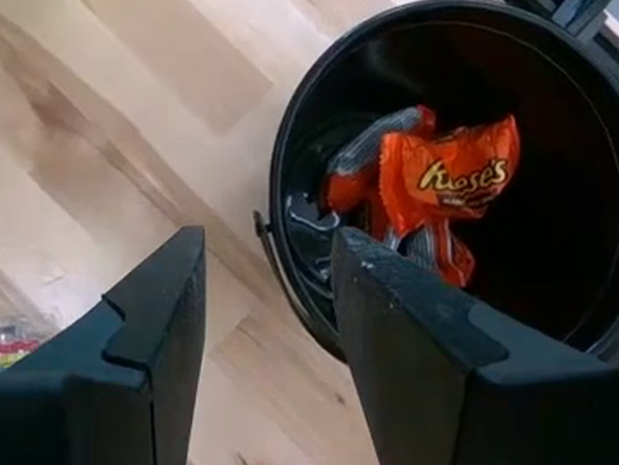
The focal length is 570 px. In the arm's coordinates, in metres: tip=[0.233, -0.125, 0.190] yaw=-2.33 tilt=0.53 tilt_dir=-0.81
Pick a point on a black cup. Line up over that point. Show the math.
Black cup: at (274, 202)
Going straight down, the gripper lands at: (238, 259)
Offset right in the picture ≈ 0.008 m
Offset up in the picture ≈ 0.019 m
Picture right, in the arm's axes = (cos(yaw), sin(yaw)) = (cos(-2.33), sin(-2.33)) = (-0.688, -0.725)
Picture up, in the arm's axes = (-sin(yaw), cos(yaw)) = (0.725, -0.688)
Move = offset right × picture right + offset up × picture up = 0.008 × (-0.688, -0.725) + 0.019 × (0.725, -0.688) = (0.008, -0.019) m
Goal = tip + move = (0.233, -0.125) + (0.008, -0.019) = (0.241, -0.144) m
Length of the move = √(0.008² + (-0.019)²) = 0.021 m
Lined up already (within 0.02 m)? 0.021 ≥ 0.02, so no
